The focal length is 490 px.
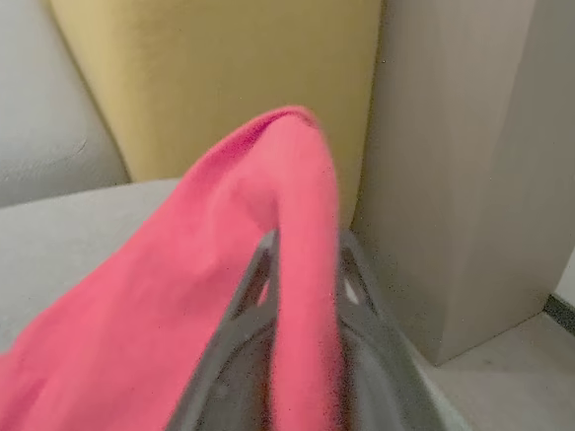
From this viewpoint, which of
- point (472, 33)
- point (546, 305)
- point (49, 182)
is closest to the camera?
point (472, 33)

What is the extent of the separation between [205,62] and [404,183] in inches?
11.83

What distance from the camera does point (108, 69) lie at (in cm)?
56.3

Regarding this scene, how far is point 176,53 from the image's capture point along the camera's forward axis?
1.599 ft

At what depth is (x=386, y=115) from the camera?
627mm

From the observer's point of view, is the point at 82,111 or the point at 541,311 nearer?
the point at 82,111

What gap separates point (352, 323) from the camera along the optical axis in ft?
0.249

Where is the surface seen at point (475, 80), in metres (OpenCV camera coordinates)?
(0.194, -0.139, 0.492)

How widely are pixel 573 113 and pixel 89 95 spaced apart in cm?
68.2

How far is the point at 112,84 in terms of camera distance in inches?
22.47

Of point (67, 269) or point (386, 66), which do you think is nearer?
point (67, 269)

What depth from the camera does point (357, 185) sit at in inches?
27.77

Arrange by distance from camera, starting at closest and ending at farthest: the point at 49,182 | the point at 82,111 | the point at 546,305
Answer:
the point at 49,182
the point at 82,111
the point at 546,305

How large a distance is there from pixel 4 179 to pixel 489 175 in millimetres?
523

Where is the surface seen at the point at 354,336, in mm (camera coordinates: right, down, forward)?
(10, 18, 73)

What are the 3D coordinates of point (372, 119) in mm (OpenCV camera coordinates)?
(114, -129, 651)

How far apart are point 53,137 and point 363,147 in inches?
15.28

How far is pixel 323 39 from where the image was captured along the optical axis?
0.530 m

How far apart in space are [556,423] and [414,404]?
0.716 m

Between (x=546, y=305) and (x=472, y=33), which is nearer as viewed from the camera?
(x=472, y=33)

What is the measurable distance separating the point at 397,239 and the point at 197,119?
1.080 feet

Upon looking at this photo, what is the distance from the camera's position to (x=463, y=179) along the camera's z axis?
21.63 inches

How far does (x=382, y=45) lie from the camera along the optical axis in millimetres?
594
